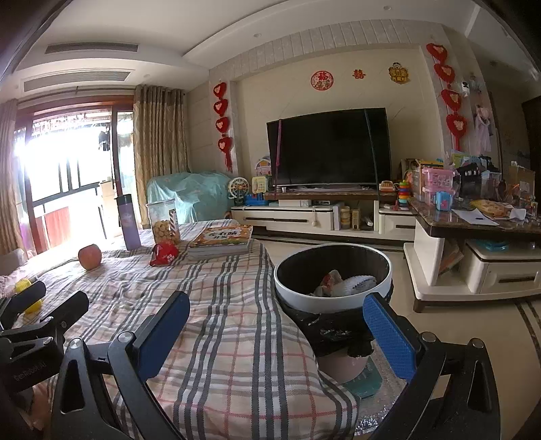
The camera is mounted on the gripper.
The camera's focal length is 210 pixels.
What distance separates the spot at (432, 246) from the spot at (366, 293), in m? The distance is about 0.85 metres.
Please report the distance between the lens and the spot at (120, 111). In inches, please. Close to 73 inches.
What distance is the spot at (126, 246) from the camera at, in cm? Depth: 60 centimetres.
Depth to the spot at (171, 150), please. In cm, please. Somewhere near 254 centimetres.
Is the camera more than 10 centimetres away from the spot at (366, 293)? yes
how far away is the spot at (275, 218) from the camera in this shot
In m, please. Close to 2.02 metres.
